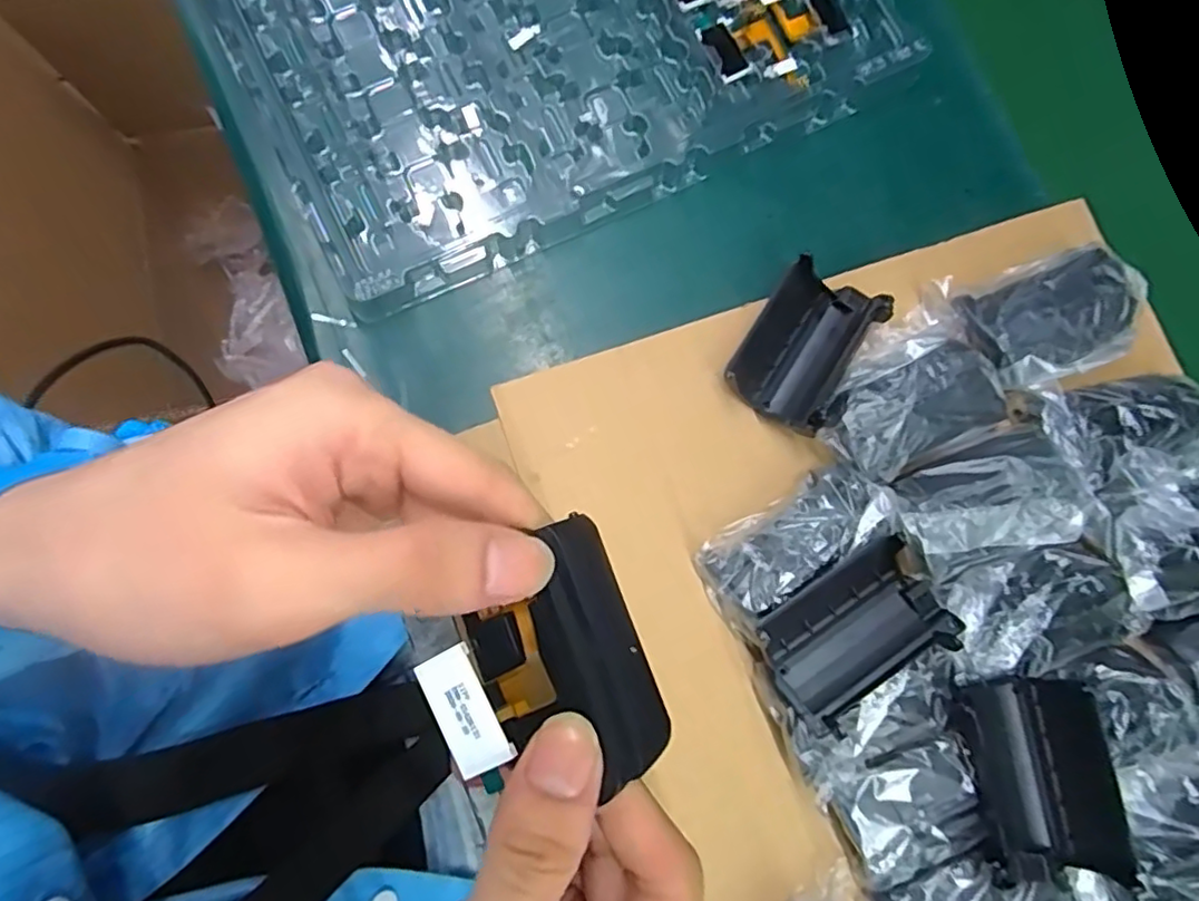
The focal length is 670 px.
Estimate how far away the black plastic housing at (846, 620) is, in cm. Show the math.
Edge pixels: (773, 687), (929, 586)
True size ≈ 7.2 cm
Size in pixels = √((929 - 773)² + (687 - 586)²) = 186 px
Depth = focal length × true size / size in pixels = 670 × 7.2 / 186 = 25.9 cm
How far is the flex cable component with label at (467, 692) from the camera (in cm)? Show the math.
Edge pixels: (455, 620), (515, 757)
True size ≈ 3.8 cm
Size in pixels = √((515 - 455)² + (757 - 620)²) = 150 px
Depth = focal length × true size / size in pixels = 670 × 3.8 / 150 = 17.0 cm
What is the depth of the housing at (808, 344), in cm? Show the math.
Edge pixels: (852, 287), (768, 420)
True size ≈ 6.9 cm
Size in pixels = √((852 - 768)² + (420 - 287)²) = 157 px
Depth = focal length × true size / size in pixels = 670 × 6.9 / 157 = 29.4 cm
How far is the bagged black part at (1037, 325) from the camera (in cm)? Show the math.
Edge pixels: (976, 347), (1147, 283)
True size ≈ 8.1 cm
Size in pixels = √((1147 - 976)² + (347 - 283)²) = 183 px
Depth = focal length × true size / size in pixels = 670 × 8.1 / 183 = 29.7 cm
